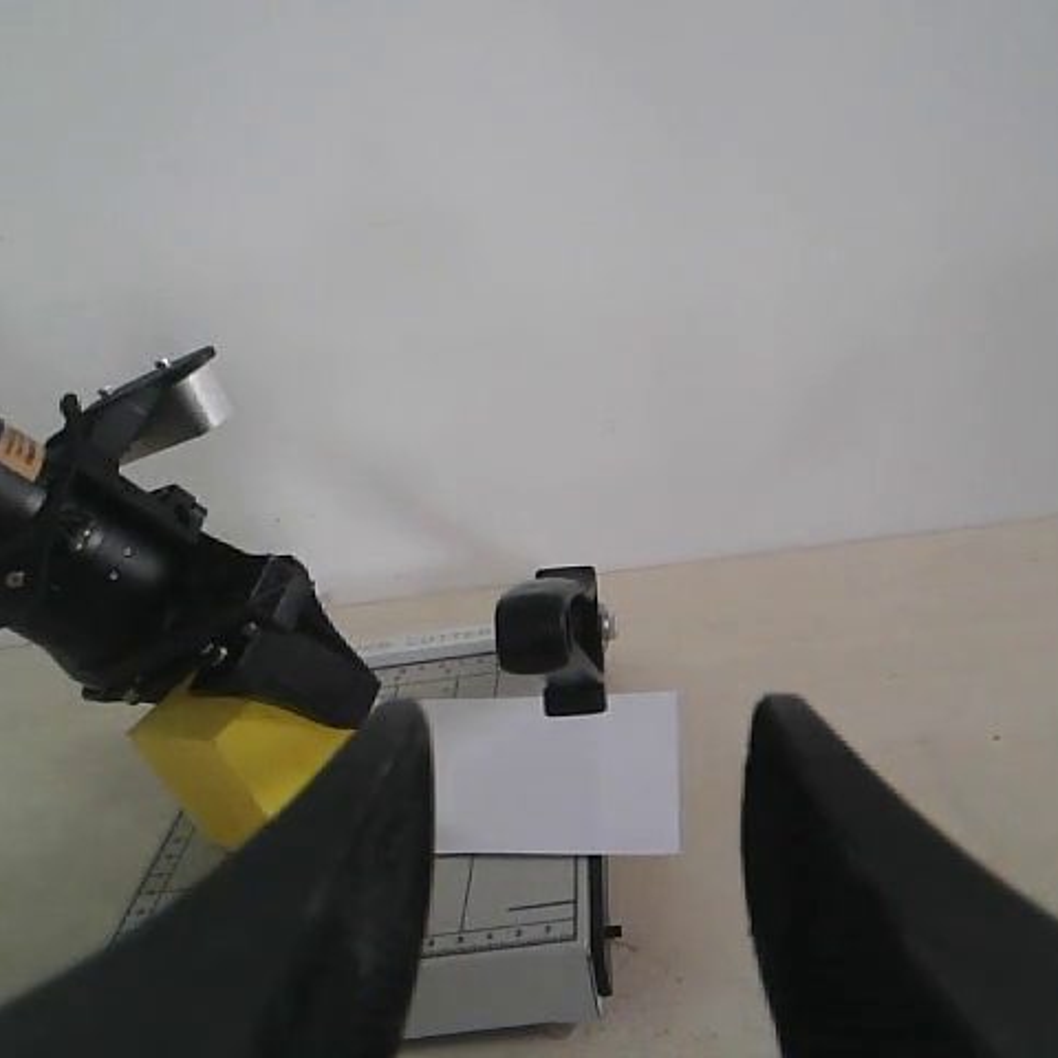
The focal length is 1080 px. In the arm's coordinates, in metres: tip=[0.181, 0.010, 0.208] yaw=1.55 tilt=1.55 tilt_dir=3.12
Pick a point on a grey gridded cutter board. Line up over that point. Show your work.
Grey gridded cutter board: at (505, 959)
Where the gripper would land: below the picture
Offset right in the picture ~ -0.056 m
Offset up in the picture ~ 0.185 m
Picture right, in the arm's axes = (cos(yaw), sin(yaw)) = (cos(1.55), sin(1.55)) = (0.021, 1.000)
Picture up, in the arm's axes = (-sin(yaw), cos(yaw)) = (-1.000, 0.021)
Move = offset right * picture right + offset up * picture up = -0.056 * (0.021, 1.000) + 0.185 * (-1.000, 0.021) = (-0.186, -0.052) m
New position = tip + move = (0.181, 0.010) + (-0.186, -0.052) = (-0.005, -0.042) m
Length of the move = sqrt((-0.186)**2 + (-0.052)**2) = 0.193 m
Lined up to begin with (within 0.02 m)? 0.193 >= 0.02, so no
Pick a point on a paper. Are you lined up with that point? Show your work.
Paper: at (532, 783)
Where the gripper would land: below the picture
Offset right in the picture ~ -0.051 m
Offset up in the picture ~ 0.278 m
Picture right, in the arm's axes = (cos(yaw), sin(yaw)) = (cos(1.55), sin(1.55)) = (0.021, 1.000)
Picture up, in the arm's axes = (-sin(yaw), cos(yaw)) = (-1.000, 0.021)
Move = offset right * picture right + offset up * picture up = -0.051 * (0.021, 1.000) + 0.278 * (-1.000, 0.021) = (-0.279, -0.045) m
New position = tip + move = (0.181, 0.010) + (-0.279, -0.045) = (-0.098, -0.035) m
Length of the move = sqrt((-0.279)**2 + (-0.045)**2) = 0.283 m
Lined up (within 0.02 m)? 0.283 >= 0.02, so no
